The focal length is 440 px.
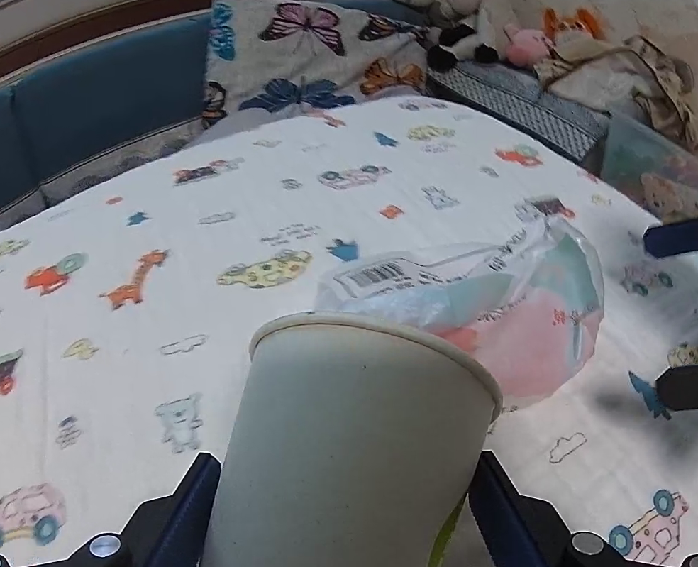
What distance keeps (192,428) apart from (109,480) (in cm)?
4.2

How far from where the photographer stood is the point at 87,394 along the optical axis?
0.172m

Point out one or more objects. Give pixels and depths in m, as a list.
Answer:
- bedspread (59,291): 0.224 m
- paper cup (343,489): 0.078 m
- plastic bag (492,317): 0.166 m

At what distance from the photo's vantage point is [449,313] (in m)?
0.150

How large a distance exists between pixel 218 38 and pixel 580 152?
86.1 cm

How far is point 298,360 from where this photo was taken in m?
0.095

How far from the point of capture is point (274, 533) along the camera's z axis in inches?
2.91

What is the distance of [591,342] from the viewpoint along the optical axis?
0.539ft

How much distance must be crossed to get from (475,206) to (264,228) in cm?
14.1

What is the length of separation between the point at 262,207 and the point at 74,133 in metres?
0.865

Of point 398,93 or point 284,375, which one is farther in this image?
point 398,93

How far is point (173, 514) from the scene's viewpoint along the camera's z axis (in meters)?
0.077

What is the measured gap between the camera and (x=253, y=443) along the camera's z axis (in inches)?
3.47

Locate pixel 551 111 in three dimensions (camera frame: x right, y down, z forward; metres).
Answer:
(0.482, -0.429, 0.919)

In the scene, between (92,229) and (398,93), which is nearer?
(92,229)

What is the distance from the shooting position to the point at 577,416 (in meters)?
0.168

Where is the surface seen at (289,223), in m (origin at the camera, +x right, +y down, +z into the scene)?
(-0.037, -0.038, 0.268)

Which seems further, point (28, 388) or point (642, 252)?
point (642, 252)
